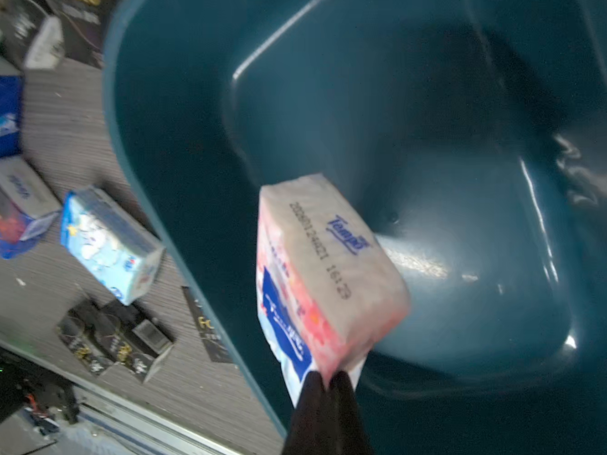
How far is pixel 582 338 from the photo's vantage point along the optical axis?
0.145 m

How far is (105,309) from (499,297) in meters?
0.315

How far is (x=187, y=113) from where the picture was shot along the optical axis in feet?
0.536

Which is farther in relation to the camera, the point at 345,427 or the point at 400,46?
the point at 400,46

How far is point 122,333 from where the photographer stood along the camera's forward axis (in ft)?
0.951

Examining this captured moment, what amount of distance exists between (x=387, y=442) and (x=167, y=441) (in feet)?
1.008

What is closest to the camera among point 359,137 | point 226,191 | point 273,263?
point 273,263

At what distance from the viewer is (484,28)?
0.380 feet

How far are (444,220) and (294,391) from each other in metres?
0.105

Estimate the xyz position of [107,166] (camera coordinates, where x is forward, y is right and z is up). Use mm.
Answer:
(257, -152, 45)

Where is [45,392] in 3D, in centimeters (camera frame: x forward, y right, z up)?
(44.9, -33.2, -20.0)

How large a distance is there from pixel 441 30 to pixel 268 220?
0.107 meters

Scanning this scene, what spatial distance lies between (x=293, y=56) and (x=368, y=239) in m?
0.107

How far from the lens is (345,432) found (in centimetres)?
7.3

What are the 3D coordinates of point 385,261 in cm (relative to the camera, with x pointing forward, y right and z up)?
(9.1, 2.5, -0.9)

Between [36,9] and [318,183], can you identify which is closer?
[318,183]

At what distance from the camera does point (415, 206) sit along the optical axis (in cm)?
15.7

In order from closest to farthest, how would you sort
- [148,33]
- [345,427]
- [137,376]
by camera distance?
[345,427]
[148,33]
[137,376]

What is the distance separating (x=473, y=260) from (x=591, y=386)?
0.078 meters

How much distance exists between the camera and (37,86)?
255mm

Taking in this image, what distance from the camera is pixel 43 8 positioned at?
19.0 cm

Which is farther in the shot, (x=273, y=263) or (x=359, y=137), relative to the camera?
(x=359, y=137)

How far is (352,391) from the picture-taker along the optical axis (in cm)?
8.3
